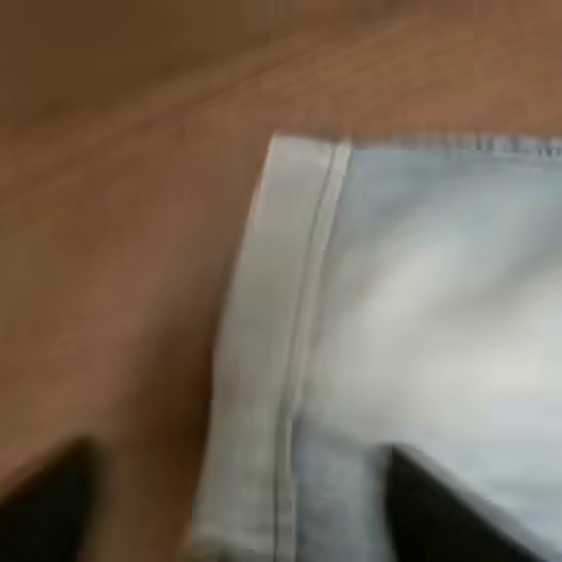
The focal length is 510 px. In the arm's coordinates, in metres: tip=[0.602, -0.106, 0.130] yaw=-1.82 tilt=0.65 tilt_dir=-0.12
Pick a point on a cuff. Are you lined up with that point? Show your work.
Cuff: pixel (266, 313)
Where the gripper would land if it went straight down: (268, 414)
Gap right in the image ≈ -0.001 m
Gap up in the image ≈ 0.045 m
Image right, in the arm's axes = (cos(yaw), sin(yaw)) = (cos(-1.82), sin(-1.82)) = (-0.247, -0.969)
Image up, in the arm's axes = (-sin(yaw), cos(yaw)) = (0.969, -0.247)
Move = gap right · image right + gap up · image up = -0.001 · (-0.247, -0.969) + 0.045 · (0.969, -0.247) = (0.044, -0.010) m
Goal = tip + move = (0.602, -0.106) + (0.044, -0.010) = (0.646, -0.116) m
Length of the move = √(0.044² + (-0.010)²) = 0.045 m
Lined up (within 0.02 m)? 0.045 ≥ 0.02, so no
